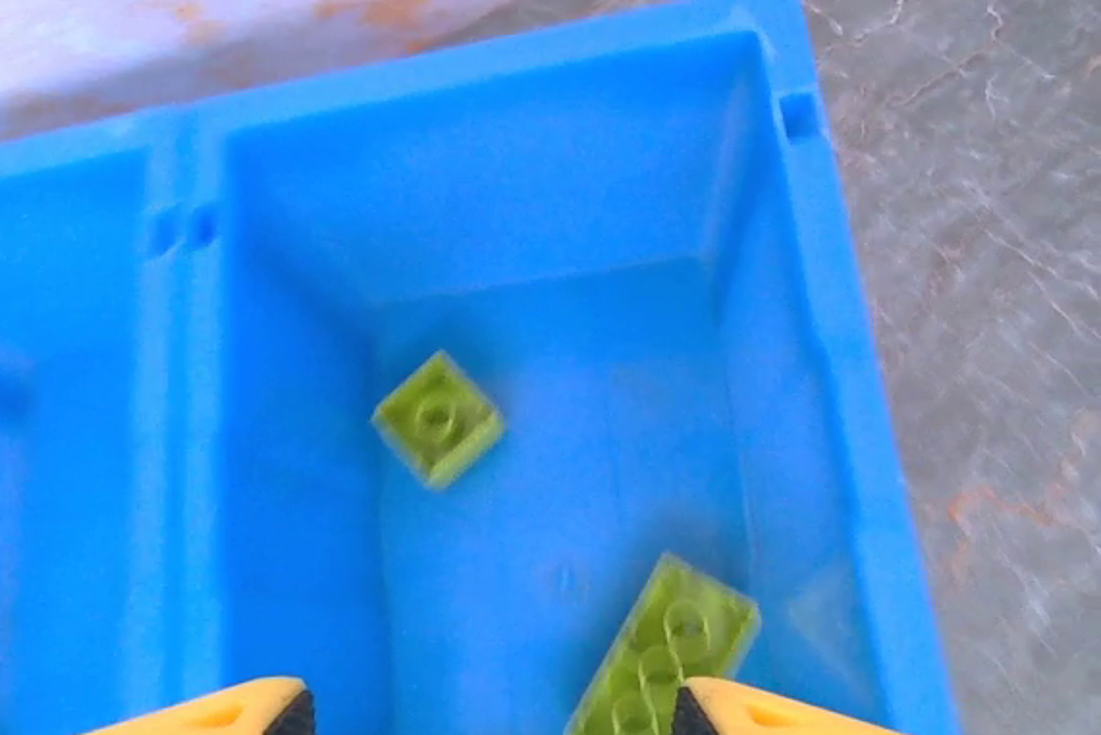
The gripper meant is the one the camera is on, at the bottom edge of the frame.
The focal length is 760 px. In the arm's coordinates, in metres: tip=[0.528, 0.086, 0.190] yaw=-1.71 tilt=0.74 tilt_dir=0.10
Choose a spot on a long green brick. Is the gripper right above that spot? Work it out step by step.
Long green brick: at (662, 683)
Where the gripper would land: (596, 664)
Gap right in the picture: about 0.019 m
Gap up in the picture: about -0.006 m
Picture right, in the arm's axes = (cos(yaw), sin(yaw)) = (cos(-1.71), sin(-1.71)) = (-0.139, -0.990)
Picture up, in the arm's axes = (-sin(yaw), cos(yaw)) = (0.990, -0.139)
Move = gap right * picture right + gap up * picture up = 0.019 * (-0.139, -0.990) + (-0.006) * (0.990, -0.139) = (-0.009, -0.018) m
Target = tip + move = (0.528, 0.086) + (-0.009, -0.018) = (0.519, 0.068) m
Length of the move = sqrt((-0.009)^2 + (-0.018)^2) = 0.02012 m
Lined up (within 0.02 m)? 0.02012 >= 0.02, so no
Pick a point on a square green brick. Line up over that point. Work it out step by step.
Square green brick: at (436, 419)
Where the gripper would land: (596, 664)
Gap right in the picture: about -0.051 m
Gap up in the picture: about 0.080 m
Picture right, in the arm's axes = (cos(yaw), sin(yaw)) = (cos(-1.71), sin(-1.71)) = (-0.139, -0.990)
Picture up, in the arm's axes = (-sin(yaw), cos(yaw)) = (0.990, -0.139)
Move = gap right * picture right + gap up * picture up = -0.051 * (-0.139, -0.990) + 0.080 * (0.990, -0.139) = (0.086, 0.039) m
Target = tip + move = (0.528, 0.086) + (0.086, 0.039) = (0.614, 0.125) m
Length of the move = sqrt(0.086^2 + 0.039^2) = 0.094 m
Lined up before moving (within 0.02 m)? 0.094 >= 0.02, so no
